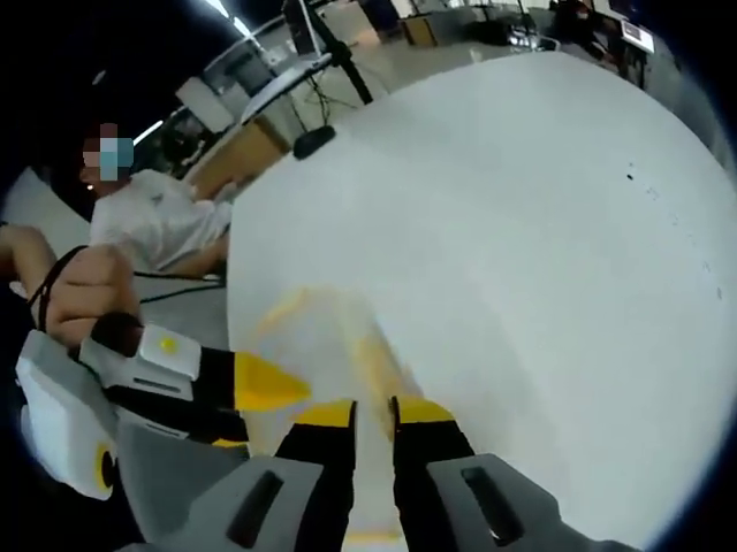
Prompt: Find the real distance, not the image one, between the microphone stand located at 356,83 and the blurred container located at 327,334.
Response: 73.7 cm

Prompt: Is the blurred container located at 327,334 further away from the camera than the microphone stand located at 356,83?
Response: No

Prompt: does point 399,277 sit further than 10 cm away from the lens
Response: Yes

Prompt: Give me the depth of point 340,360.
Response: 22.1 cm

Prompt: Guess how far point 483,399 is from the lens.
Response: 15.8 cm

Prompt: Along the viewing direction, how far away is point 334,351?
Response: 22.8 cm

